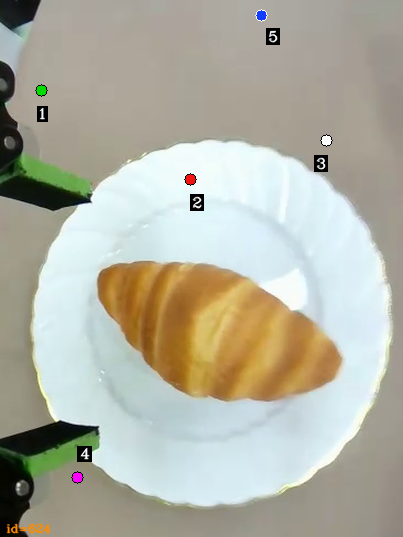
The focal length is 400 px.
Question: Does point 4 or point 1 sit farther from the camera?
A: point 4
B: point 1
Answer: B

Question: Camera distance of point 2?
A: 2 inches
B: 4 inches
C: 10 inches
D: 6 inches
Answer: C

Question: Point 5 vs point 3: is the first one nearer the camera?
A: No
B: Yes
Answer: A

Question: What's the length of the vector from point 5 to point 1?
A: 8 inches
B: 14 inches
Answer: A

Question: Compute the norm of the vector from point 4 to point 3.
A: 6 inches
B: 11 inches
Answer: B

